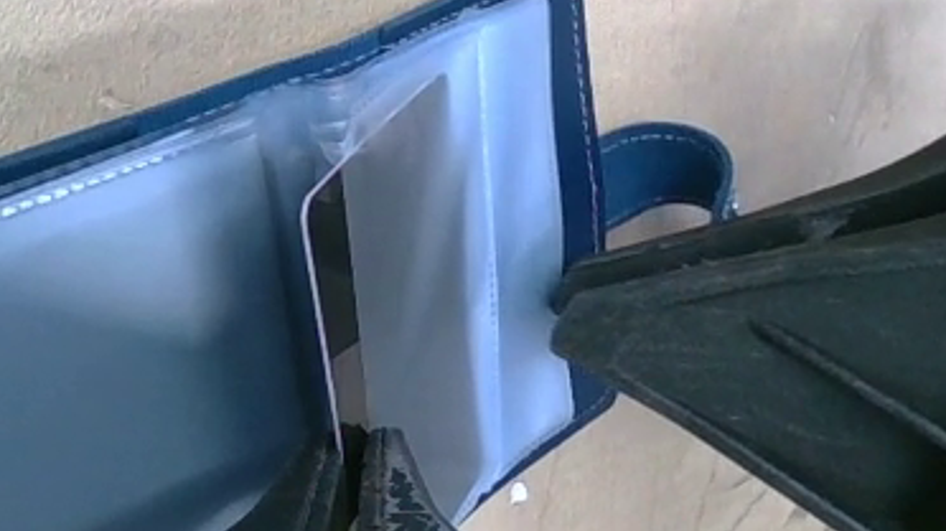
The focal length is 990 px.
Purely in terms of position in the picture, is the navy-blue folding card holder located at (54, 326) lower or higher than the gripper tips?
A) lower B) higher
B

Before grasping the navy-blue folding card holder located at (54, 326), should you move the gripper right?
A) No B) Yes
A

